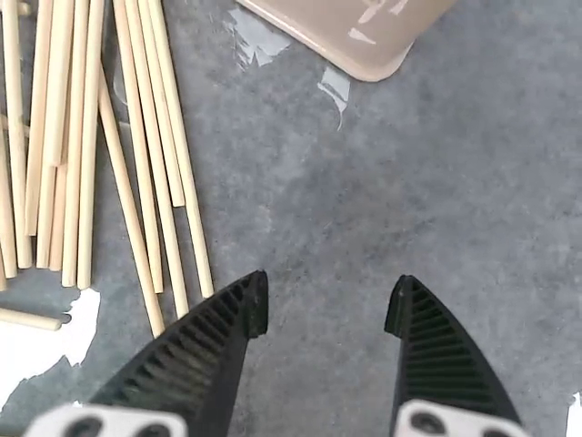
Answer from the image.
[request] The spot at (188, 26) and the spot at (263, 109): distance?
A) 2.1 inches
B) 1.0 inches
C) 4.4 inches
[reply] A
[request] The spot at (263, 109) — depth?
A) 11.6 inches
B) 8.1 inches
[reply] B
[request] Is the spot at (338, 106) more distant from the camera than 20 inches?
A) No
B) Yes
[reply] A
